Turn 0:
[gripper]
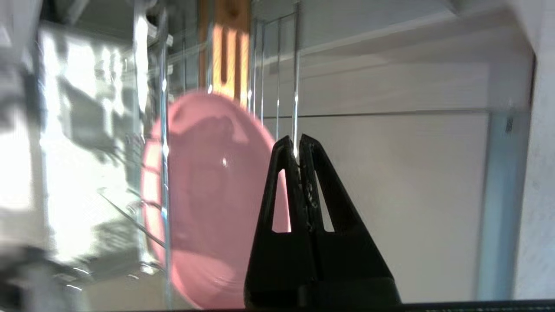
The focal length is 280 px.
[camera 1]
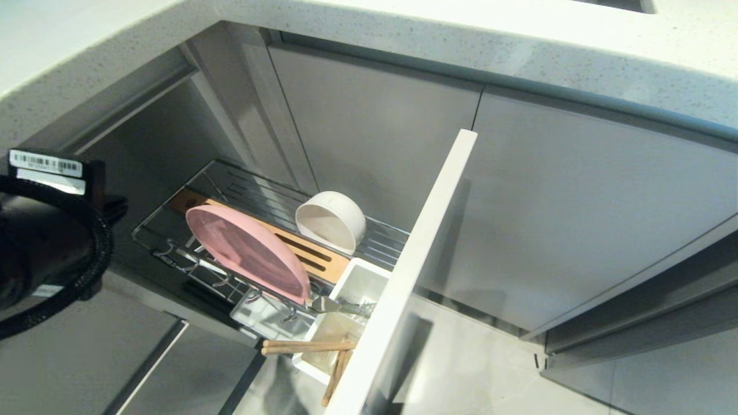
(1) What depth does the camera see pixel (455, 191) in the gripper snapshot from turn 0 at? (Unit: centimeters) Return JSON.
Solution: {"answer_cm": 33}
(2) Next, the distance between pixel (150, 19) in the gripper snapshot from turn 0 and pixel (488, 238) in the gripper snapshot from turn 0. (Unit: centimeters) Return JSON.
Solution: {"answer_cm": 46}
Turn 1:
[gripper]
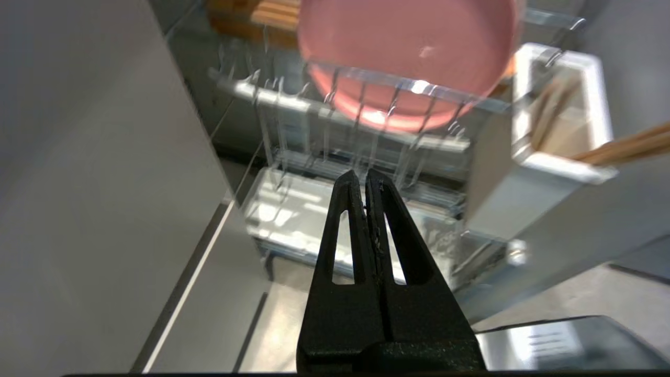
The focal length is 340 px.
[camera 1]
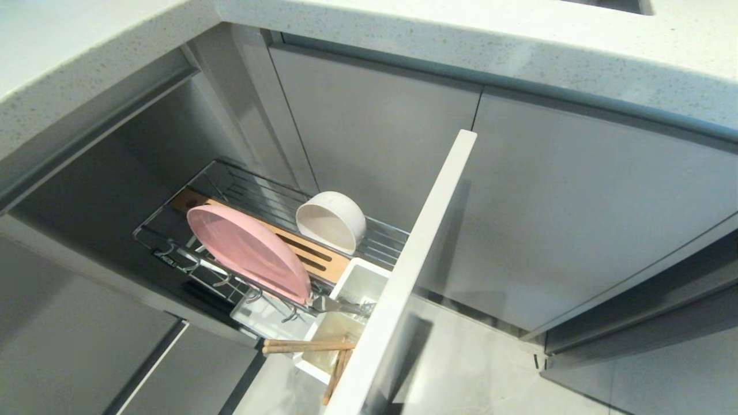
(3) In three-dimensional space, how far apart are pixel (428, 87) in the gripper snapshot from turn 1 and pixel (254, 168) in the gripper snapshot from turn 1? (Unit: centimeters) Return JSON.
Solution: {"answer_cm": 54}
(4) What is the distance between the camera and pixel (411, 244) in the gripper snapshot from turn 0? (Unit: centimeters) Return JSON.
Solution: {"answer_cm": 36}
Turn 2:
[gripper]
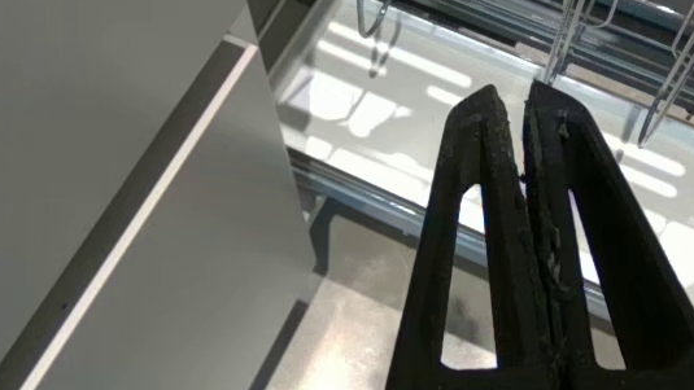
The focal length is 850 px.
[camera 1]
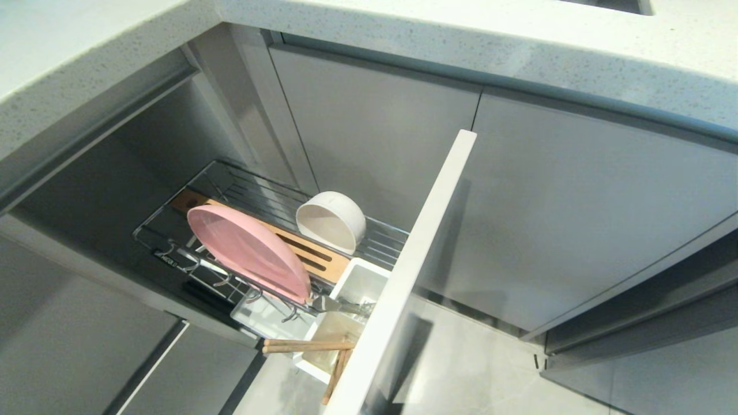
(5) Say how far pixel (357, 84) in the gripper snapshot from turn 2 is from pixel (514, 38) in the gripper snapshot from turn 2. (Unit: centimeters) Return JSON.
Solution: {"answer_cm": 15}
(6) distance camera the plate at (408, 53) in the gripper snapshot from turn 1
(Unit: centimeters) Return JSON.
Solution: {"answer_cm": 36}
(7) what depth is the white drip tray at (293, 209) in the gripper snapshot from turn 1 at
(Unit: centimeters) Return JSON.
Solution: {"answer_cm": 75}
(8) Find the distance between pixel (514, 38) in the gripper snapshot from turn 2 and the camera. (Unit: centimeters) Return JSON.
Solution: {"answer_cm": 73}
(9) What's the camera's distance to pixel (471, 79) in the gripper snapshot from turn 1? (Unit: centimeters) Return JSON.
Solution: {"answer_cm": 35}
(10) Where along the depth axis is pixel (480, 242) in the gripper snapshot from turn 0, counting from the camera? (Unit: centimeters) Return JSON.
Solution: {"answer_cm": 31}
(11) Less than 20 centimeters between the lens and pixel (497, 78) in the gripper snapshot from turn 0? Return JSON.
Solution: {"answer": false}
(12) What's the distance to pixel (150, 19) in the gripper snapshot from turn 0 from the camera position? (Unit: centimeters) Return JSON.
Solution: {"answer_cm": 34}
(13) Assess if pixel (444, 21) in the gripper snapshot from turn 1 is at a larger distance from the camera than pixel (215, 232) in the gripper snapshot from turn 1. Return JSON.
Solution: {"answer": false}
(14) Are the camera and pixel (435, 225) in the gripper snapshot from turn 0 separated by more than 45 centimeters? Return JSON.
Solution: {"answer": false}
